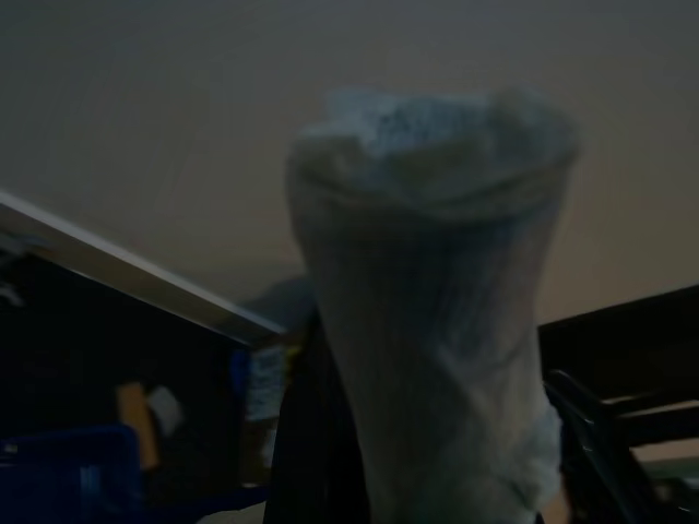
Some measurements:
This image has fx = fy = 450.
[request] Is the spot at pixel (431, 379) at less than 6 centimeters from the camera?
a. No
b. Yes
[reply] a
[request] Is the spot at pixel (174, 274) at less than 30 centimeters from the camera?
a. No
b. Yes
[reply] a
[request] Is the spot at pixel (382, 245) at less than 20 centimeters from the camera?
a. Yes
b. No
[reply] a
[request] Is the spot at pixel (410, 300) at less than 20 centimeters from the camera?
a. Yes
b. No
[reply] a
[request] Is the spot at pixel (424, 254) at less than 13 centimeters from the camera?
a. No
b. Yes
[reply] b
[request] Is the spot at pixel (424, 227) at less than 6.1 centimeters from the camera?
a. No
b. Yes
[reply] a
